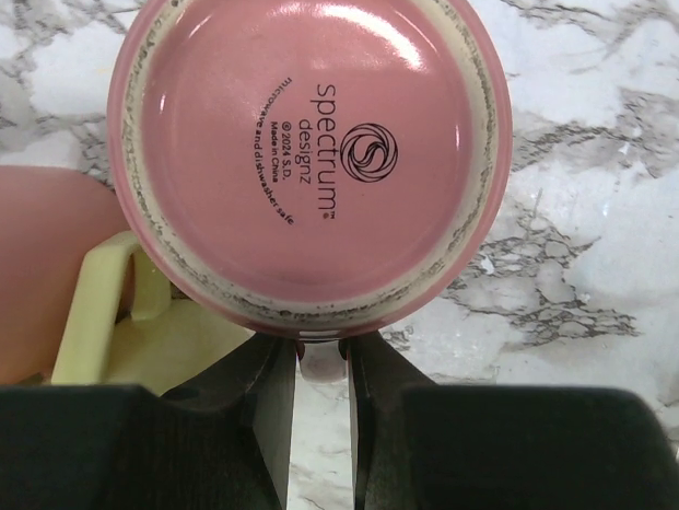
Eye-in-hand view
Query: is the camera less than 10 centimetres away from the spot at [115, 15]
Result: no
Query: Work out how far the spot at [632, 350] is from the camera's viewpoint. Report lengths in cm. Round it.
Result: roughly 22 centimetres
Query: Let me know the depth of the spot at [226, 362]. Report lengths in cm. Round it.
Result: roughly 9 centimetres
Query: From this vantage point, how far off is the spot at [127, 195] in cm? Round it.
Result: roughly 10 centimetres
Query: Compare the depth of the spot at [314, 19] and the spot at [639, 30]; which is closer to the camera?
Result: the spot at [314, 19]
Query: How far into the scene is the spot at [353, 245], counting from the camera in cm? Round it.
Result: roughly 10 centimetres
